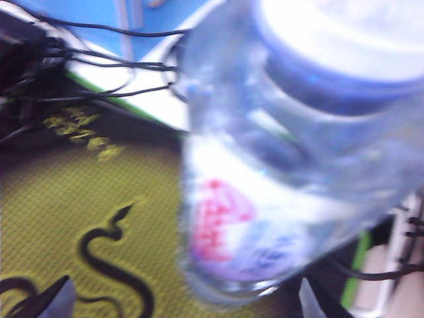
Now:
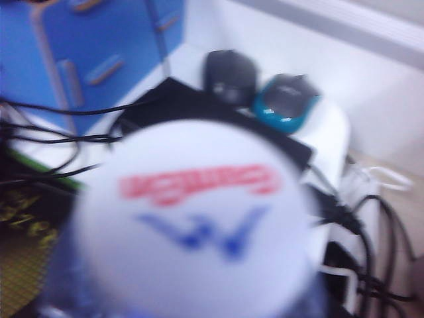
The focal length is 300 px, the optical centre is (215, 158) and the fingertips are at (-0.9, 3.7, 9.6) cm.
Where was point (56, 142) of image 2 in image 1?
[114, 66]
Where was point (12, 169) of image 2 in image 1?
[72, 89]
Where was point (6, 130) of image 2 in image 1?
[67, 52]
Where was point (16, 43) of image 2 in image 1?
out of view
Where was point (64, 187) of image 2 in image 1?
[122, 107]
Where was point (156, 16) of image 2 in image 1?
out of view
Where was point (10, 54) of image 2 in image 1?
out of view
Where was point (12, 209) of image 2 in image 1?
[74, 124]
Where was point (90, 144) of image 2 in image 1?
[145, 72]
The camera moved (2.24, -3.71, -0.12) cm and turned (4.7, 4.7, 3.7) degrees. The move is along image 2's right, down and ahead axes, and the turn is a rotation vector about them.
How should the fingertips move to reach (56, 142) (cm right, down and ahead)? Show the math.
Same point in image 1: (114, 66)
Lens distortion: small
Without the rotation = (114, 66) rotated by (-4.7, -4.7, -3.7) degrees = (83, 97)
Parallax in y = 97 - 142 = -45 px
Pixels from centre = 97 - 158 = -61 px
Depth = (focal length * move down - pixels from centre * move ahead) / parallax = (300 * (-3.71) - (-61) * (-0.12)) / (-45) = (-1113 - 7.32) / (-45) = -1120.32 / (-45) = 24.9 cm
Right of the camera = (x - centre x) * depth / focal length = (56 - 215) * 24.9 / 300 = -13.2 cm
Down from the camera = (y - centre y) * depth / focal length = (142 - 158) * 24.9 / 300 = -1.3 cm
From the fingertips = (right, down, depth) - fingertips = (-13.2, -1.3, 24.9) - (-0.9, 3.7, 9.6) = (-12.3, -5.0, 15.3) cm
Would the fingertips close on that exact spot? no
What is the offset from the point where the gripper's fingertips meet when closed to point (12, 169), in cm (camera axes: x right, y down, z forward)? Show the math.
Same point in image 1: (72, 89)
Lens distortion: small
Without the rotation = (72, 89) rotated by (-4.7, -4.7, -3.7) degrees = (39, 122)
Parallax in y = 122 - 169 = -47 px
Pixels from centre = 122 - 158 = -36 px
Depth = (focal length * move down - pixels from centre * move ahead) / parallax = (300 * (-3.71) - (-36) * (-0.12)) / (-47) = (-1113 - 4.32) / (-47) = -1117.32 / (-47) = 23.8 cm
Right of the camera = (x - centre x) * depth / focal length = (12 - 215) * 23.8 / 300 = -16.1 cm
Down from the camera = (y - centre y) * depth / focal length = (169 - 158) * 23.8 / 300 = 0.9 cm
From the fingertips = (right, down, depth) - fingertips = (-16.1, 0.9, 23.8) - (-0.9, 3.7, 9.6) = (-15.2, -2.8, 14.2) cm
Would the fingertips close on that exact spot? no
